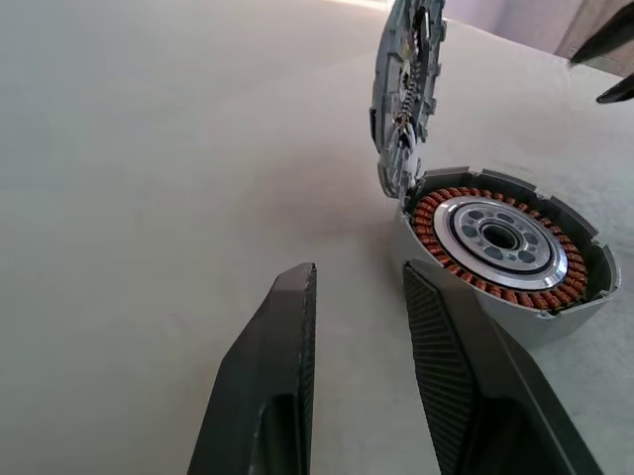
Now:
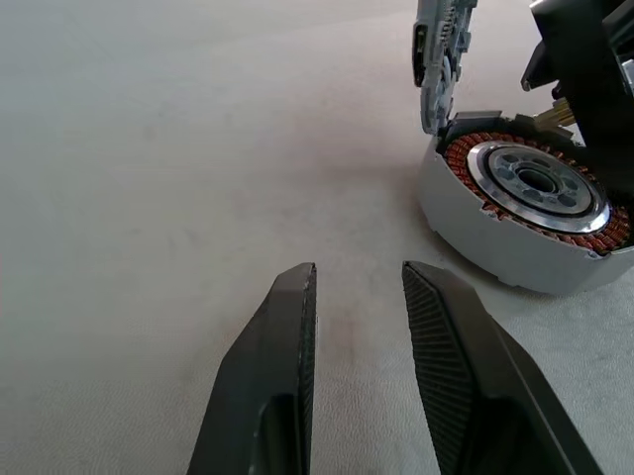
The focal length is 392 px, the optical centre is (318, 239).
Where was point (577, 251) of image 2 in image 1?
[528, 312]
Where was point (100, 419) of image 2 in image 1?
out of view
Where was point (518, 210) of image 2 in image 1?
[479, 269]
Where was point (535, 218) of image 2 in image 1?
[495, 276]
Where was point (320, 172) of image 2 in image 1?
[297, 234]
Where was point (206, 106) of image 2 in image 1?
[191, 169]
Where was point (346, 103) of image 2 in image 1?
[323, 161]
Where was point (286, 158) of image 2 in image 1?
[266, 221]
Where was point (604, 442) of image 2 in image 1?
out of view
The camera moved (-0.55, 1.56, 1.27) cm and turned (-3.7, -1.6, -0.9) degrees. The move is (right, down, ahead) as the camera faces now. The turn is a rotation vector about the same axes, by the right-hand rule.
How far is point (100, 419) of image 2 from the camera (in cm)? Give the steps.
In image 1: out of view, so can't triangulate
Estimated depth: about 9.3 cm
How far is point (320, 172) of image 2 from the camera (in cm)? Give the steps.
In image 1: (297, 234)
Lens distortion: small
Corrected for the turn = (297, 234) rotated by (3.7, 1.6, 0.9) degrees = (308, 208)
Parallax in y = 208 - 172 = 36 px
Pixels from centre = 208 - 239 = -31 px
Depth = (focal length * move down - pixels from centre * move ahead) / parallax = (392 * 1.56 - (-31) * 1.27) / 36 = (611.52 - (-39.37)) / 36 = 650.89 / 36 = 18.1 cm
